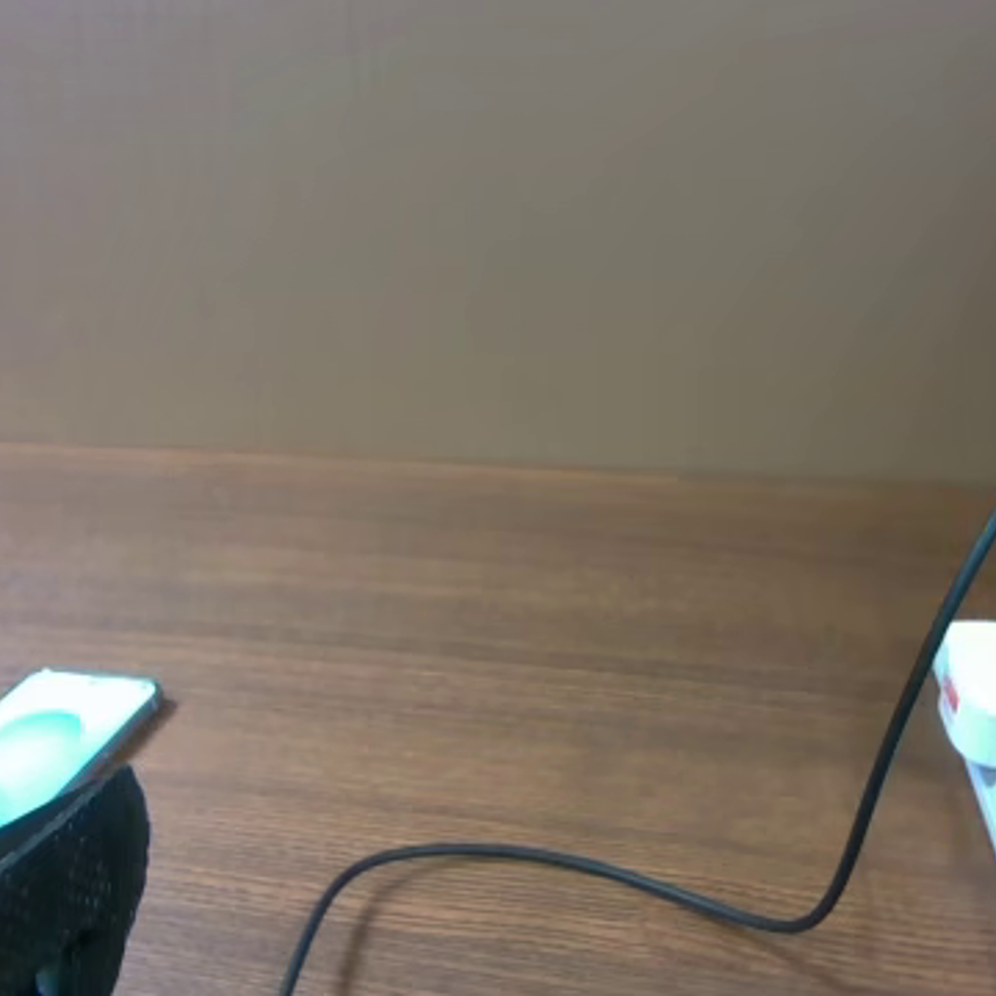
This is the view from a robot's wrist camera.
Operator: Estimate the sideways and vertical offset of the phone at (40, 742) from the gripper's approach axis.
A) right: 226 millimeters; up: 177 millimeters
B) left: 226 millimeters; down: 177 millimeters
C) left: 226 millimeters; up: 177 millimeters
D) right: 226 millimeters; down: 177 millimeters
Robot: B) left: 226 millimeters; down: 177 millimeters
